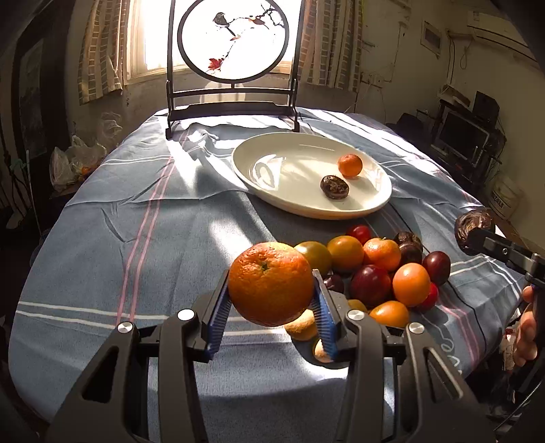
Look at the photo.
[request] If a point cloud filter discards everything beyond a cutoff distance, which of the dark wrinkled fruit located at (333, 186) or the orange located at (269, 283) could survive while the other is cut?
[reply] The orange.
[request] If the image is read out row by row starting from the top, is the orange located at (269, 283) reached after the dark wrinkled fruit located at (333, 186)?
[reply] Yes.
